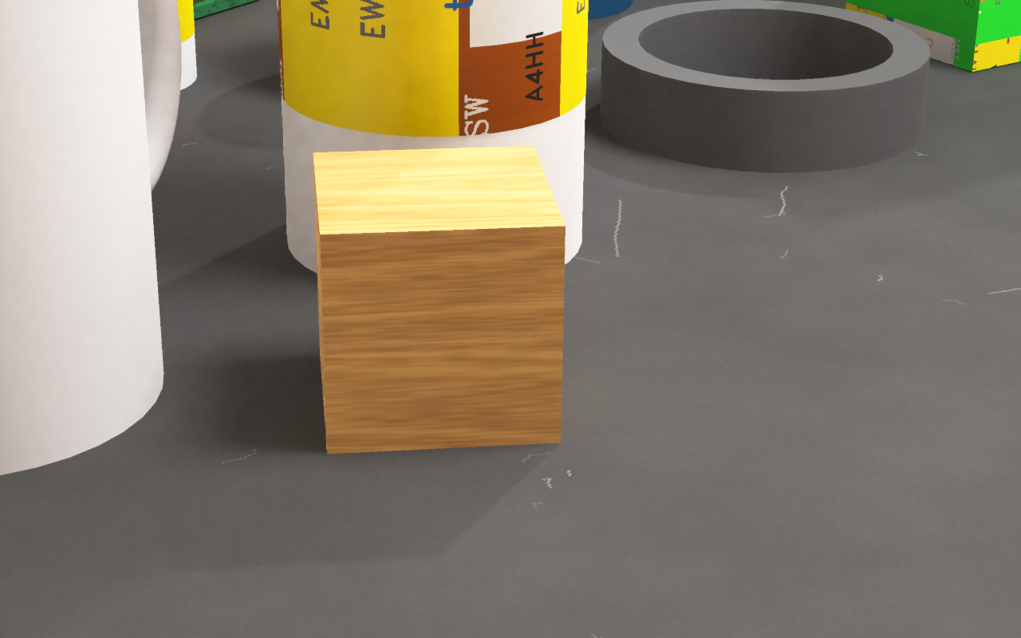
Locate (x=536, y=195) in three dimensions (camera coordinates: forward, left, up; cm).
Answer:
(39.9, -0.5, 2.5)

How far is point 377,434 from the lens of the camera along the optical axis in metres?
0.397

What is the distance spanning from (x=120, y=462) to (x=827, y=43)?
309mm

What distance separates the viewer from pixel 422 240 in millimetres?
381

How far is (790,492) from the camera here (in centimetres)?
38.5

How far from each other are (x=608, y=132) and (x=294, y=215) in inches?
5.16

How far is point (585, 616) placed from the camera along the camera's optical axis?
34.4cm

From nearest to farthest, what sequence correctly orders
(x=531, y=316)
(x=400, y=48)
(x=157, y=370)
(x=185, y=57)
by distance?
(x=531, y=316), (x=157, y=370), (x=400, y=48), (x=185, y=57)

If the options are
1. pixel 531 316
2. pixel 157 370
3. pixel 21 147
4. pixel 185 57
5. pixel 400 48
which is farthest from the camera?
pixel 185 57

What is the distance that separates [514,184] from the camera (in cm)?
40.5

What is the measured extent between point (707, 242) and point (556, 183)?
50mm

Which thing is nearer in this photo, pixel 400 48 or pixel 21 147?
pixel 21 147

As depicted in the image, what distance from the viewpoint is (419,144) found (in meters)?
0.457

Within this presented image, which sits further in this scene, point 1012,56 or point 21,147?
point 1012,56

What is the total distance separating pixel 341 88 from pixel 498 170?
0.062 metres

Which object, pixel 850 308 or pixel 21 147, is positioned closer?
pixel 21 147

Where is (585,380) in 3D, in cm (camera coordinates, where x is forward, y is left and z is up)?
(43.0, -1.6, -1.3)

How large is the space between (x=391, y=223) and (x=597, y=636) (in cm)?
9.5

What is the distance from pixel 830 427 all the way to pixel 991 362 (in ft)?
0.171

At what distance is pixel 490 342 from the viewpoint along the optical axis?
0.392m

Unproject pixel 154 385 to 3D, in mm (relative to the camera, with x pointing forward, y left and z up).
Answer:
(417, 76, -14)

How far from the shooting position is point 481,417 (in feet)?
1.308

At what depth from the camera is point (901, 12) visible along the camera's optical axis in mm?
663
